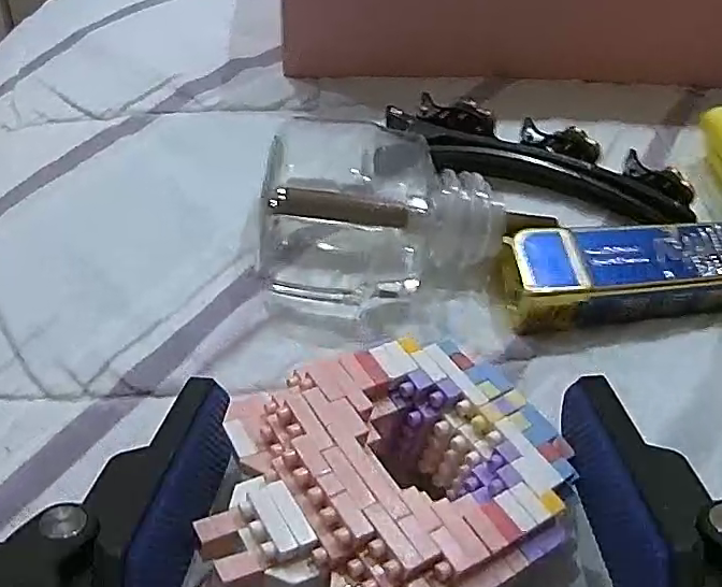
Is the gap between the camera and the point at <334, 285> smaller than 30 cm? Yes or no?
Yes
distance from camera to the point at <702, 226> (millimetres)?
158
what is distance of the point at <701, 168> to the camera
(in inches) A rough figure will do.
8
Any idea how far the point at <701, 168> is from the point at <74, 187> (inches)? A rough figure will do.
8
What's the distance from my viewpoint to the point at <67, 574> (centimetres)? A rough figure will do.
7
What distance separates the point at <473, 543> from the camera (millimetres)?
91
